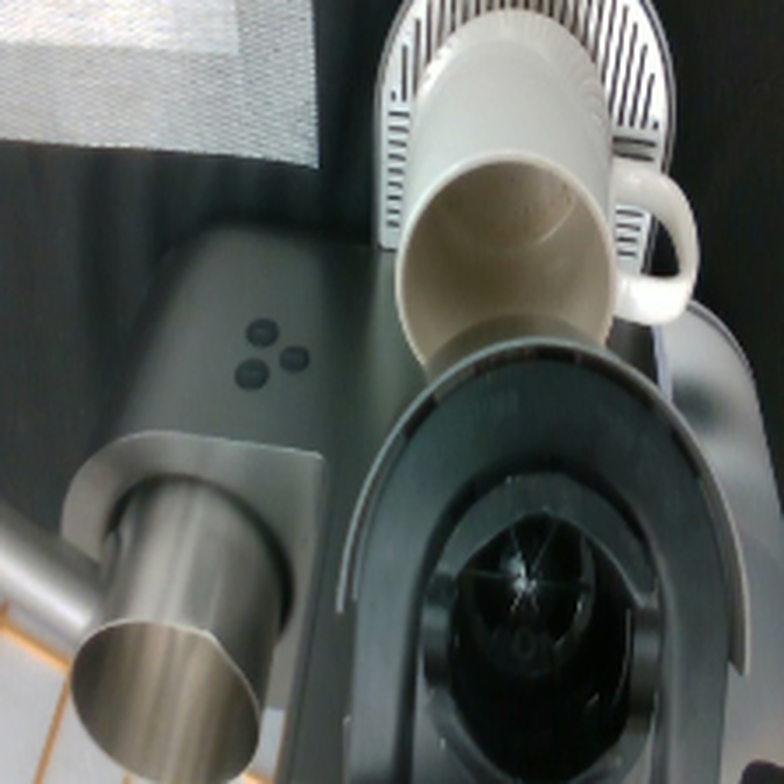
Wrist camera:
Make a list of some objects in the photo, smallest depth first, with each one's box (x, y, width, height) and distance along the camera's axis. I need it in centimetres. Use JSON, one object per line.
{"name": "white mug", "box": [396, 10, 304, 354], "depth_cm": 44.4}
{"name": "white woven placemat", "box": [0, 0, 318, 168], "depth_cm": 47.3}

